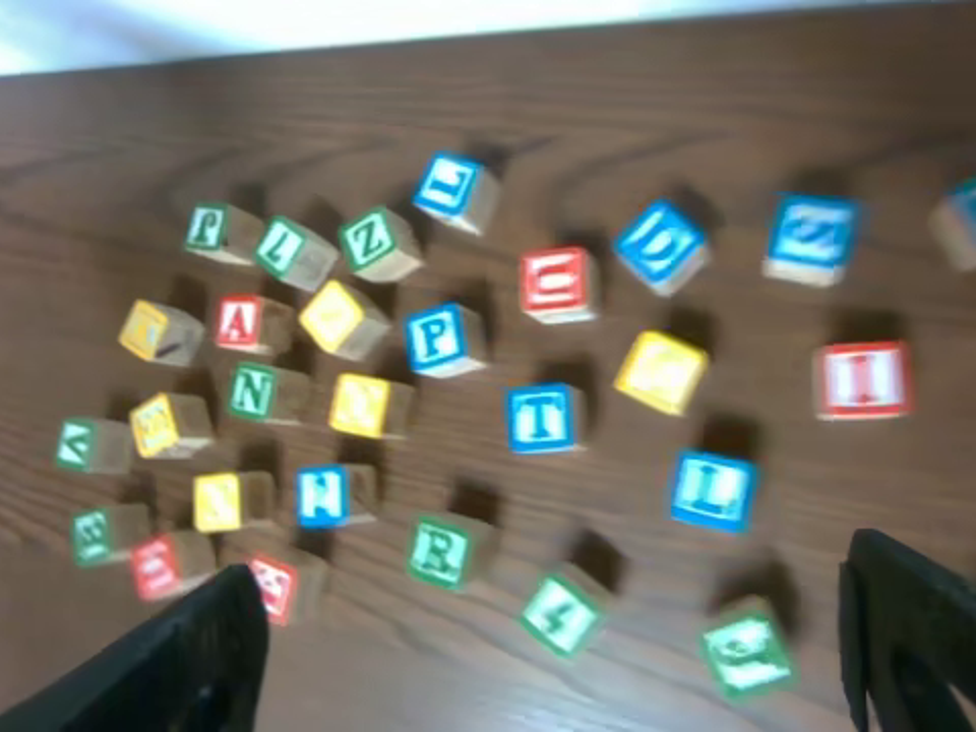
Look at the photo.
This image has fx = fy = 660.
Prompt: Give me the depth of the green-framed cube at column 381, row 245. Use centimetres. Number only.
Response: 35.5

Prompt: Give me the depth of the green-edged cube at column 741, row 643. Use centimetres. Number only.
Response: 27.1

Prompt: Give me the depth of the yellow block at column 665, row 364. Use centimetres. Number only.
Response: 29.7

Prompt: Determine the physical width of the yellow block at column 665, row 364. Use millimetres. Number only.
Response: 32

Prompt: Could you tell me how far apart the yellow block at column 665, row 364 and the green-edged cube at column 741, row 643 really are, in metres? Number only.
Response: 0.121

